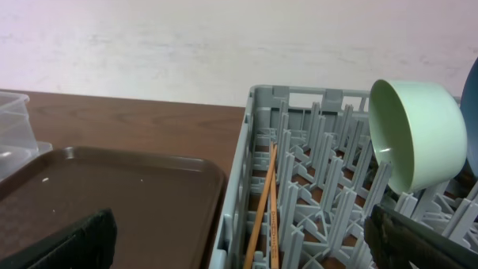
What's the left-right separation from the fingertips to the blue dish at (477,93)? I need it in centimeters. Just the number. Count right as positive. 27.8
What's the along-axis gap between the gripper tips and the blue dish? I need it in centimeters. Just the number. 21.9
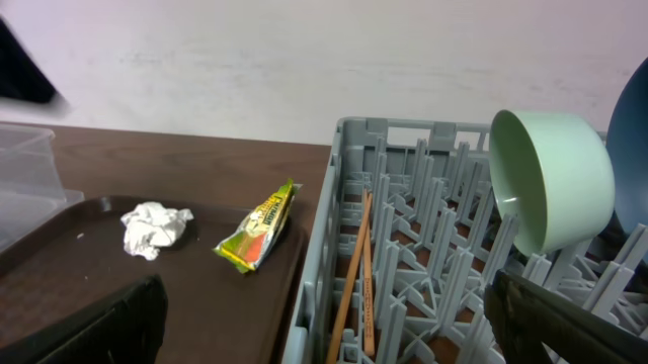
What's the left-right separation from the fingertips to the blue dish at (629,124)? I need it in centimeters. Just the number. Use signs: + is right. 27.7
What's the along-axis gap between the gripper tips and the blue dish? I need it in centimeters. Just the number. 21.9
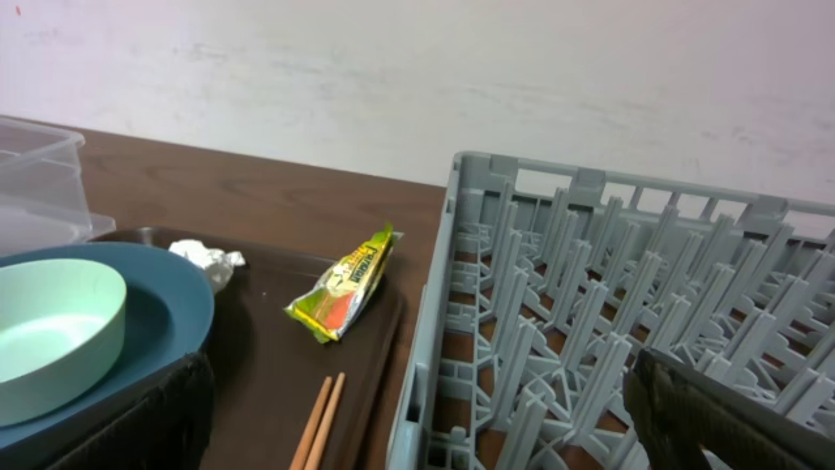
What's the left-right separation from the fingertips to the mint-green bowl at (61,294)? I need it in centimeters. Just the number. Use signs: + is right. -25.5
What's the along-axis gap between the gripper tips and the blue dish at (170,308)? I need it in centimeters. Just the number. 19.1
